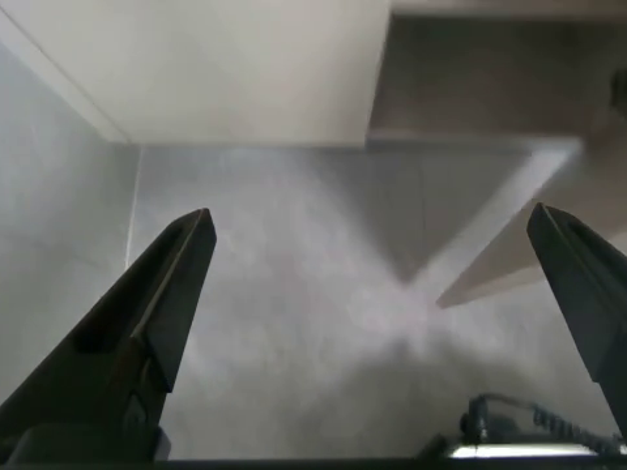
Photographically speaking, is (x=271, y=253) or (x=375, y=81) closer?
(x=375, y=81)

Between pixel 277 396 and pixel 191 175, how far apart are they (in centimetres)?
45.2

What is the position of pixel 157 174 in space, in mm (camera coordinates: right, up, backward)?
(-307, 119, -859)

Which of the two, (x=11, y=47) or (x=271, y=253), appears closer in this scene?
(x=11, y=47)

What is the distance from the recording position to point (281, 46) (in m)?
0.495

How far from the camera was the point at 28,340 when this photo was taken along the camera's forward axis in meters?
0.564

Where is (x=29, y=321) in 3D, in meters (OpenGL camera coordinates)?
(-0.366, -0.112, -0.566)

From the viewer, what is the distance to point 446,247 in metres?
0.801

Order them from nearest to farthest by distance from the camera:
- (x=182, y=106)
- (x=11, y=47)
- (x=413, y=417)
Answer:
1. (x=11, y=47)
2. (x=182, y=106)
3. (x=413, y=417)

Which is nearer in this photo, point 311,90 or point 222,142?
point 311,90

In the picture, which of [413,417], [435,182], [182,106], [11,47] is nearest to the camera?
[11,47]

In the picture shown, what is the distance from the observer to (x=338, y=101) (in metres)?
0.599

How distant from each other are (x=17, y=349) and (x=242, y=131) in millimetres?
427

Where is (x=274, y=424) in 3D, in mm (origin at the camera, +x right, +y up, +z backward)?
(-68, -333, -743)

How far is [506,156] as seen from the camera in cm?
83.6

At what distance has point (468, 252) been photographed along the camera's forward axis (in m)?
0.796

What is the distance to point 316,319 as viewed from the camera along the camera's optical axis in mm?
783

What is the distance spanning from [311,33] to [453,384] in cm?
61.6

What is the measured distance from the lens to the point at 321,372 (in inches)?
29.95

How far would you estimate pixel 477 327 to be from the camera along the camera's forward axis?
76.5 cm

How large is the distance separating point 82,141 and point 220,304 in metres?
0.348

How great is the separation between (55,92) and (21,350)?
34.2 centimetres

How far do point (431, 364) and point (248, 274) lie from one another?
0.375 meters
